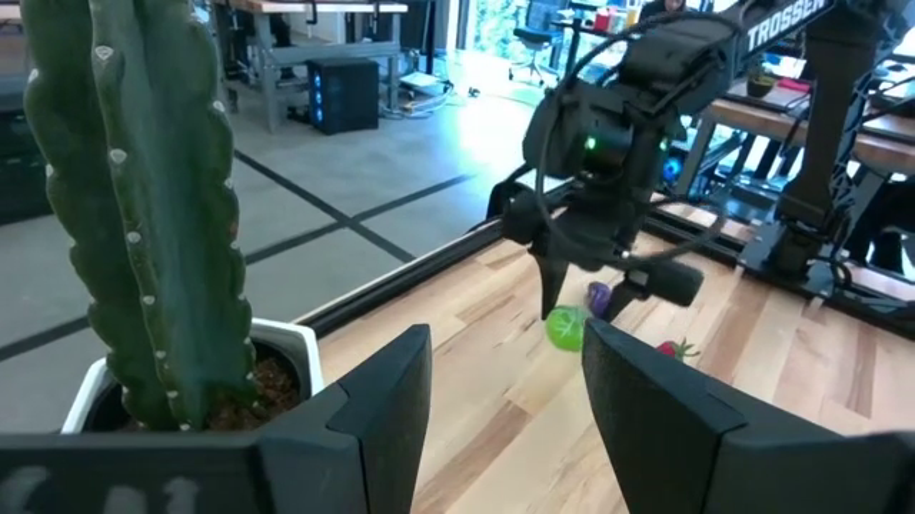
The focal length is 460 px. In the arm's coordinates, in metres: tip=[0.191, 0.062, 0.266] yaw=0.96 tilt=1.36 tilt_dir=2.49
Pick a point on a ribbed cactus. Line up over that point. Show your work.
Ribbed cactus: at (145, 214)
Spot straight below the gripper: below the image
Gap right in the image ≈ -0.130 m
Gap up in the image ≈ 0.075 m
Image right, in the arm's axes = (cos(yaw), sin(yaw)) = (cos(0.96), sin(0.96)) = (0.574, 0.819)
Image up, in the arm's axes = (-sin(yaw), cos(yaw)) = (-0.819, 0.574)
Move = gap right × image right + gap up × image up = -0.130 × (0.574, 0.819) + 0.075 × (-0.819, 0.574) = (-0.136, -0.063) m
Goal = tip + move = (0.191, 0.062) + (-0.136, -0.063) = (0.055, -0.001) m
Length of the move = √((-0.136)² + (-0.063)²) = 0.150 m
Lined up to begin with (within 0.02 m)? 0.150 ≥ 0.02, so no
